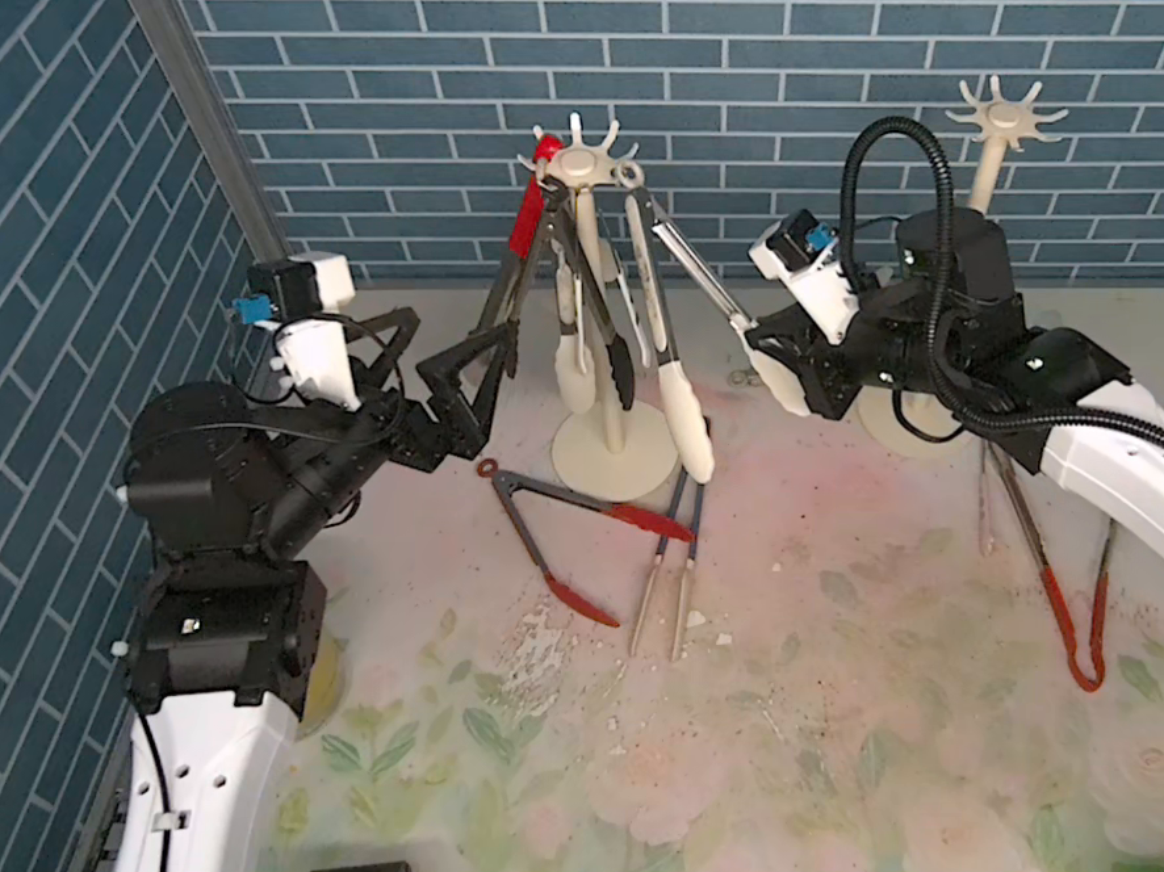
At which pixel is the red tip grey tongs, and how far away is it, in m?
(652, 522), 1.002 m
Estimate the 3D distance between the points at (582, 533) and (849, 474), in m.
0.295
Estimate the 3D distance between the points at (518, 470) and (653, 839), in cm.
40.7
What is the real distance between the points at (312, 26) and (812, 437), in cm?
68.4
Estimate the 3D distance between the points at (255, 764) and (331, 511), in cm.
15.2
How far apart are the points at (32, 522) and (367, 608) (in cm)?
29.1
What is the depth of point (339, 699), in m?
0.889
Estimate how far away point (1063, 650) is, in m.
0.925
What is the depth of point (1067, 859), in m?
0.811
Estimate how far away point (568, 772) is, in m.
0.853
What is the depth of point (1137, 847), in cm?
81.7
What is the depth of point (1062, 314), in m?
1.217
